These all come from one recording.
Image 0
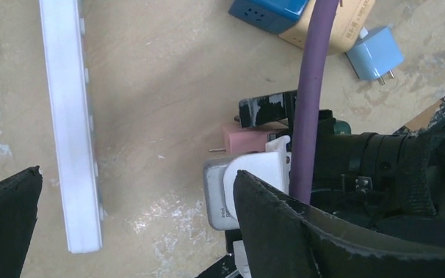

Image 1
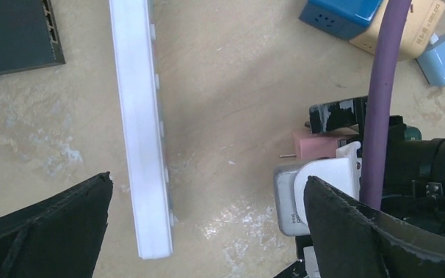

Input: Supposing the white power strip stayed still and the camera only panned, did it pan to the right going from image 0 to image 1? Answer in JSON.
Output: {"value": "no"}
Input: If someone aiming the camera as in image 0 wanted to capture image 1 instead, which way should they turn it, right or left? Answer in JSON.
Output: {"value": "left"}
